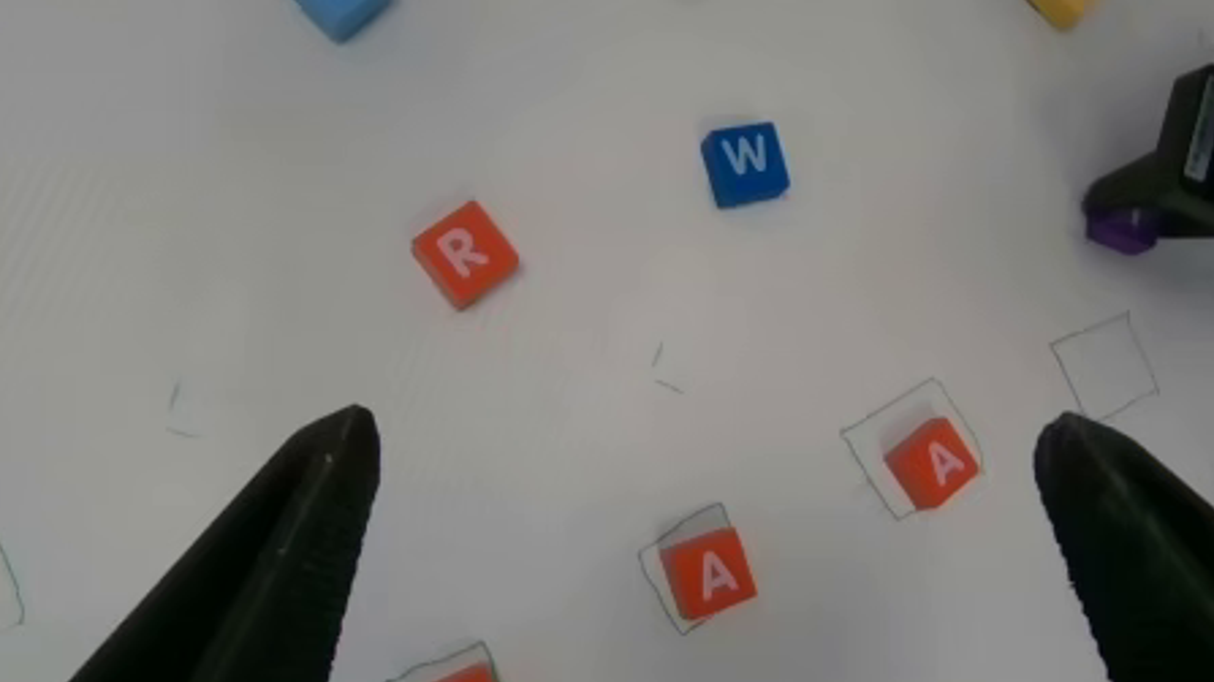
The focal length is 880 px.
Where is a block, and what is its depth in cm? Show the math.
Location: (742, 148)
Edges: (736, 128), (754, 199)
Size in the image = sqrt((754 - 736)^2 + (199 - 128)^2) = 73 px
Real size ≈ 3.0 cm
Distance from the camera = focal length * real size / size in the image = 880 * 3.0 / 73 = 36.2 cm
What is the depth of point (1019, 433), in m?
0.412
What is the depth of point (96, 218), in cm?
31.4
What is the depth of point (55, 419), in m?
0.305
